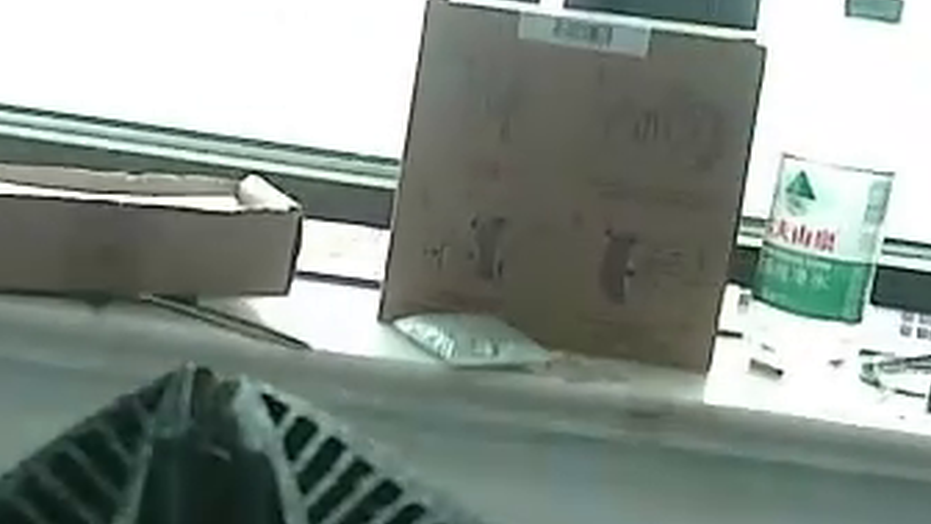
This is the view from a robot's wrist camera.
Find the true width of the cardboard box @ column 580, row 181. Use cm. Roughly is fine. 17 cm.
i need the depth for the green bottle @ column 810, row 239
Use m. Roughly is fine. 0.74 m.
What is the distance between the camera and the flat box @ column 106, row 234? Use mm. 636 mm.
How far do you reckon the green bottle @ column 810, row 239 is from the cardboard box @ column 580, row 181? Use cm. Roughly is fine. 19 cm.
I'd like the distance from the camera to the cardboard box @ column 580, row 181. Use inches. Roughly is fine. 25 in.
